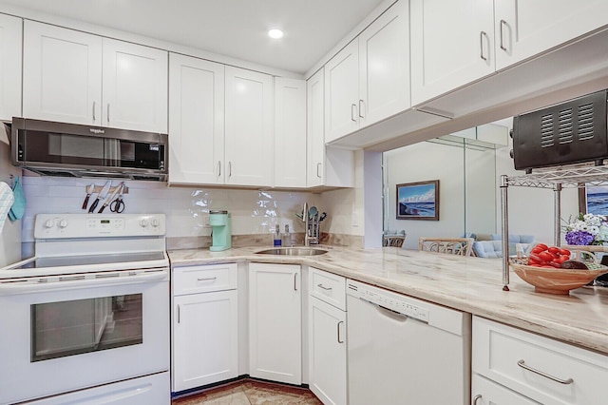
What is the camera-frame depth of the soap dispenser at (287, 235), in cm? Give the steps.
Edges: (286, 224), (286, 246)
Real span across the view ≈ 21.0 cm
Span in the image = 246 - 224 = 22 px
Focal length ≈ 310 px
Distance = focal length × real span / span in the image = 310 × 21.0 / 22 = 295.9 cm
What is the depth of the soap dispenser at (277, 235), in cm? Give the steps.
Edges: (277, 224), (277, 246)
Real span across the view ≈ 20.5 cm
Span in the image = 246 - 224 = 22 px
Distance = focal length × real span / span in the image = 310 × 20.5 / 22 = 288.9 cm
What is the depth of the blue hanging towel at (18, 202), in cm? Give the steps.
Edges: (18, 176), (13, 221)
Real span across the view ≈ 27.9 cm
Span in the image = √((18 - 13)² + (221 - 176)²) = 45 px
Distance = focal length × real span / span in the image = 310 × 27.9 / 45 = 192.2 cm
